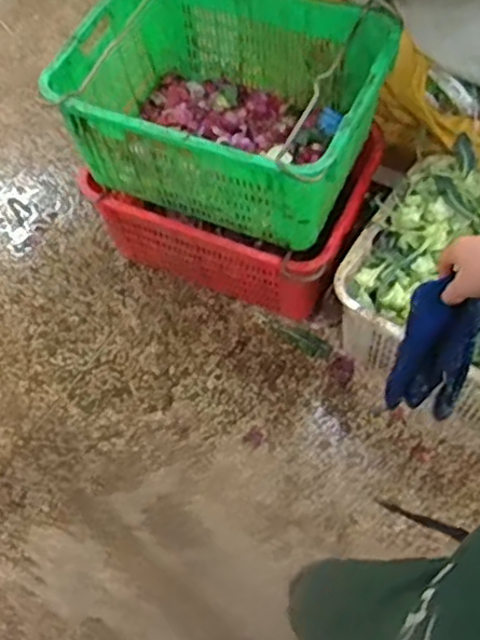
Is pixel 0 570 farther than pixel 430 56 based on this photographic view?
No

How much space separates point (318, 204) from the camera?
1.263m

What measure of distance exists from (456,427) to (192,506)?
599 millimetres

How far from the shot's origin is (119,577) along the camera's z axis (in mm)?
1427

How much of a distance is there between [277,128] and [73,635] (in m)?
1.120

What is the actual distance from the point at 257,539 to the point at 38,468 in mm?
501

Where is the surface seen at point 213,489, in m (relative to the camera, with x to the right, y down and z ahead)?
(-0.057, 0.359, 1.474)

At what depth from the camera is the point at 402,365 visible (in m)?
0.957

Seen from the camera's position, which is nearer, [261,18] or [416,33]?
[261,18]

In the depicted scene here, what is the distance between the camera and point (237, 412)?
1.552 metres

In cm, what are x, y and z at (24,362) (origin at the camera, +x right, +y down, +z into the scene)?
(-51.0, 10.0, 162.5)

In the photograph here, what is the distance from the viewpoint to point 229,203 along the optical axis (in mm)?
1348

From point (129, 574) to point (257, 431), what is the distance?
0.402 meters

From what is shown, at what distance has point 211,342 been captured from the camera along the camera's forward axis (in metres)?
1.636

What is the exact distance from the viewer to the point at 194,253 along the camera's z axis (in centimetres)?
153.4

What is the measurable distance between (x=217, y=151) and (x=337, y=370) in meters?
0.630

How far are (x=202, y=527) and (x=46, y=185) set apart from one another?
991 mm

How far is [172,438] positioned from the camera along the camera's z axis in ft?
4.995

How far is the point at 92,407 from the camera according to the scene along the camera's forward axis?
61.41 inches

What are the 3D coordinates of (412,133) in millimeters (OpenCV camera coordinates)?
(401, -434, 1652)

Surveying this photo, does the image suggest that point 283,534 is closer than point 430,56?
Yes
